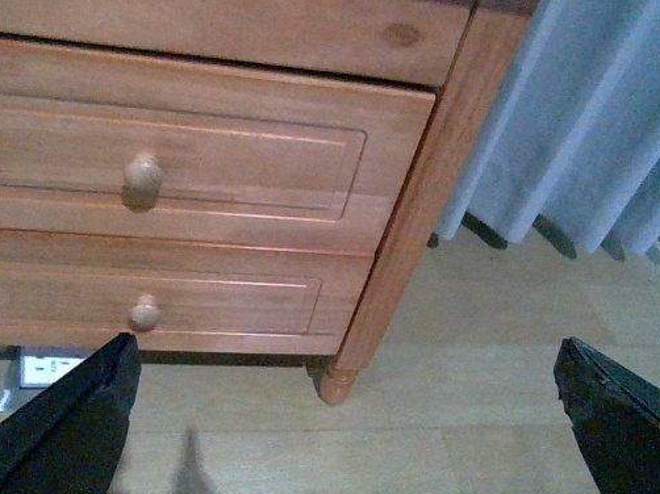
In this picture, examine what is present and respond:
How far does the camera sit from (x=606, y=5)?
2.332ft

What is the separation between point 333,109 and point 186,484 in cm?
41.2

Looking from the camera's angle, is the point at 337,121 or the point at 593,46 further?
the point at 593,46

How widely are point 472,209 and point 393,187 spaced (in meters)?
0.592

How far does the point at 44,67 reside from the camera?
0.293 m

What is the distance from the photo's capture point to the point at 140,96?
0.313m

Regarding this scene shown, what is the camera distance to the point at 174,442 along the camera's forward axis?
0.557m

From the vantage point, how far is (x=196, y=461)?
549mm

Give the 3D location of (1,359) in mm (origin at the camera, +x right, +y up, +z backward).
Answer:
(-380, -130, -583)

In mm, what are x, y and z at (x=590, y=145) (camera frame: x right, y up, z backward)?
(431, 169, -890)

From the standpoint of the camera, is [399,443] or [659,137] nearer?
[399,443]

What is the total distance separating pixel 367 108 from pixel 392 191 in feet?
0.238

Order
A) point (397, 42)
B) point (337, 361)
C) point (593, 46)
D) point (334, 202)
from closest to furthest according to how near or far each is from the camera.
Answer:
1. point (397, 42)
2. point (334, 202)
3. point (337, 361)
4. point (593, 46)

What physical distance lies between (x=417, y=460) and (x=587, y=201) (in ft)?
1.906

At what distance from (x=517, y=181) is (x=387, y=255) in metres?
0.537

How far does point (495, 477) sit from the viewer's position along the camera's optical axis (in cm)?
62.2

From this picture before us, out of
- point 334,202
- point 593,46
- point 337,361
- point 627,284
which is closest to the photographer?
point 334,202

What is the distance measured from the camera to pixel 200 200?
374 millimetres

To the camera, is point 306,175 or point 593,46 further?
point 593,46

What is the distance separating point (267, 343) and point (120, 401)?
44.5cm

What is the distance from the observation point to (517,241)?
921 millimetres

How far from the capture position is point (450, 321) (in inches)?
30.90

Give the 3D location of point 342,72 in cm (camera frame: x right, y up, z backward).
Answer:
(0.8, 11.1, -33.5)
